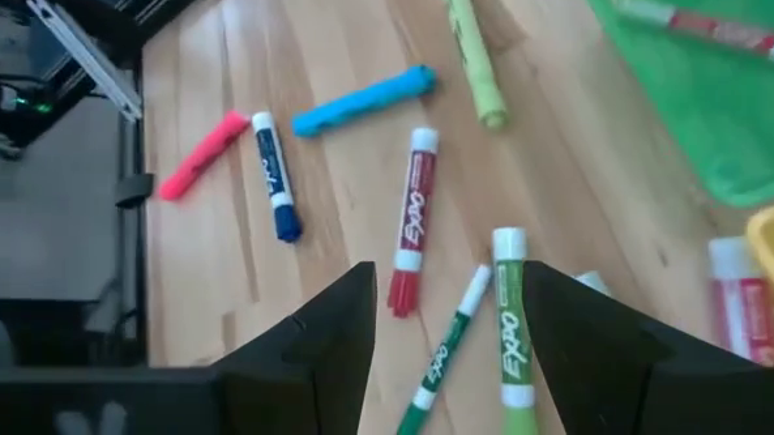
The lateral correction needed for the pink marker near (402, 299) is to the left.
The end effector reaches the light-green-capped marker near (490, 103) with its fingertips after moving 1.5 inches right, 0.8 inches up and 6.6 inches forward.
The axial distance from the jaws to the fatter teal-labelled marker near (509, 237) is 4.6 inches.
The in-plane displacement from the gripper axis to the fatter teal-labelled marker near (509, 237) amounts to 1.8 inches right and 1.7 inches down.
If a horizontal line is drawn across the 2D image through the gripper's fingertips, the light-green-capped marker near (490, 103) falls above it.
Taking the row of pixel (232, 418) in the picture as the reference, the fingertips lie above it.
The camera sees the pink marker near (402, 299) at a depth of 10.1 inches.
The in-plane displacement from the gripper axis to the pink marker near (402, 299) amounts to 0.6 inches left and 3.5 inches down.
